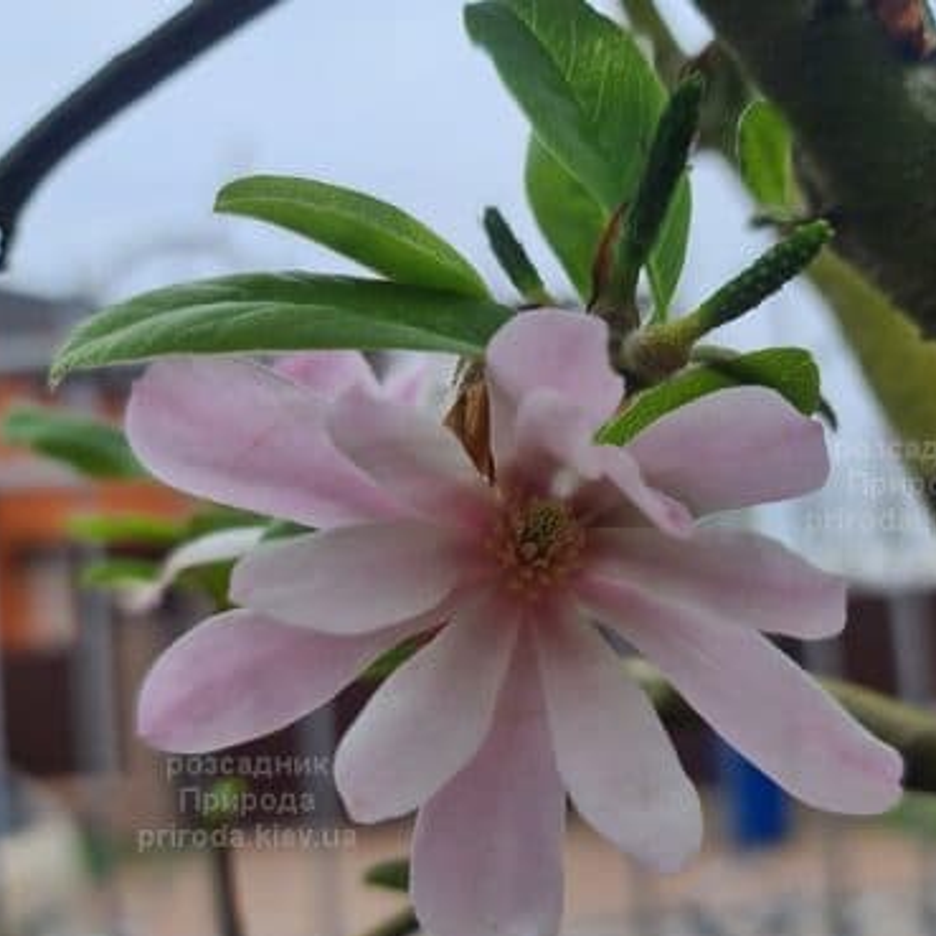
The estimated width of the pink magnolia flower is 10.0 centimetres.
In the real scene, the green leaf at (x=280, y=320) and the magnolia petal at (x=757, y=701) are separated by 7.3 centimetres, point to point.
The length of the magnolia petal at (x=757, y=701) is about 4.6 centimetres.
